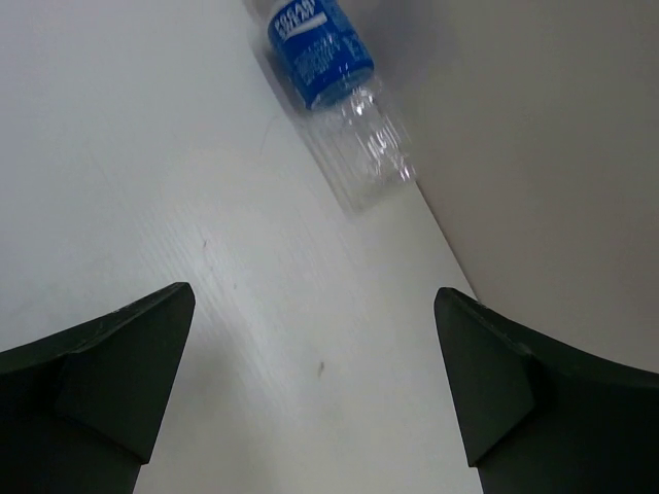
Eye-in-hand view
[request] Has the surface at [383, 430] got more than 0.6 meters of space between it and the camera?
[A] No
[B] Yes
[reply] A
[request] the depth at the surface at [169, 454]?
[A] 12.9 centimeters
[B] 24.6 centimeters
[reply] B
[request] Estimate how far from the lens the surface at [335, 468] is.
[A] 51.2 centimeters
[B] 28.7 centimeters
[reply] B
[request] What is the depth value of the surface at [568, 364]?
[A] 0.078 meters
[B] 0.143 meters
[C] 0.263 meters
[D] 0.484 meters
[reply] A
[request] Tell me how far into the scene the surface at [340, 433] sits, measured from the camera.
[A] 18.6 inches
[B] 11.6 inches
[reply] B
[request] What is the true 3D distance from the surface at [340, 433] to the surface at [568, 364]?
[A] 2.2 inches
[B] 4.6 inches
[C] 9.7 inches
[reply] C
